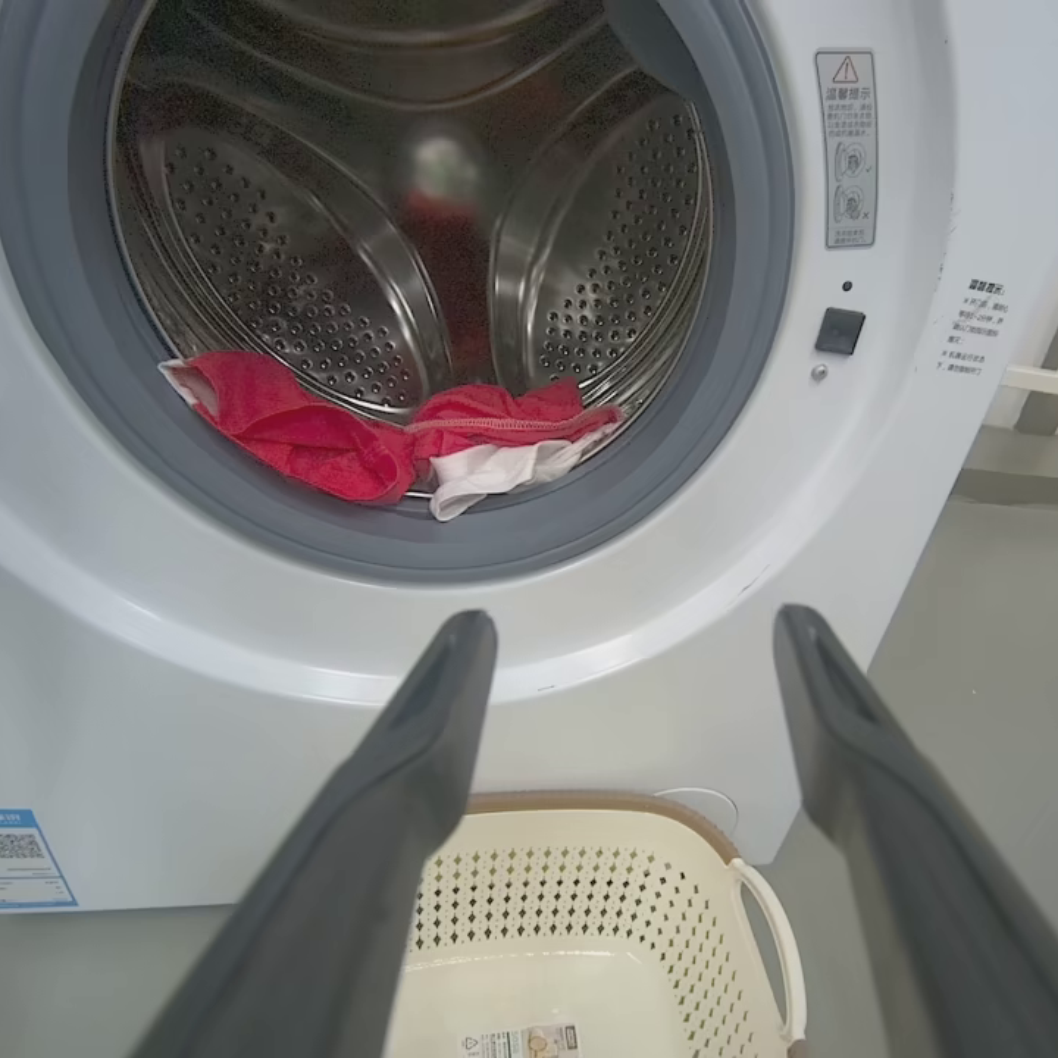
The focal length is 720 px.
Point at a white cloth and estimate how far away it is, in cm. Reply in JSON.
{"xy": [485, 472], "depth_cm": 43.1}
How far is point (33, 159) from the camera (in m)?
0.30
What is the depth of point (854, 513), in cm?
43.0
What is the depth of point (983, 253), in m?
0.35
